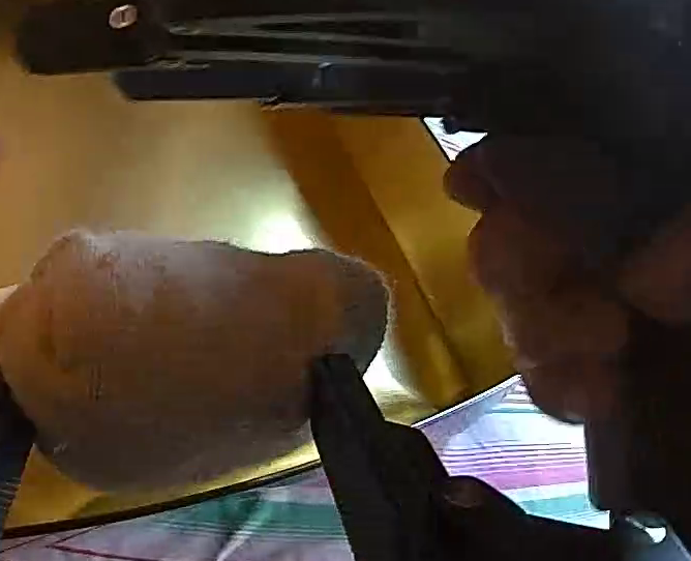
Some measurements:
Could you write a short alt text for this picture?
A dark gripper holds a soft, pale, fuzzy object in front of a shiny gold surface.
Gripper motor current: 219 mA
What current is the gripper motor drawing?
219 mA
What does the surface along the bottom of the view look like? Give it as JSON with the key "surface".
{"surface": "striped fabric in white, green and pink"}
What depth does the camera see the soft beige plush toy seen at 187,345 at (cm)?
~10.4 centimetres
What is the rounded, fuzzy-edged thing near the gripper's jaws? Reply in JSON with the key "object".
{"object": "a soft, pale beige fuzzy item, possibly a plush toy"}
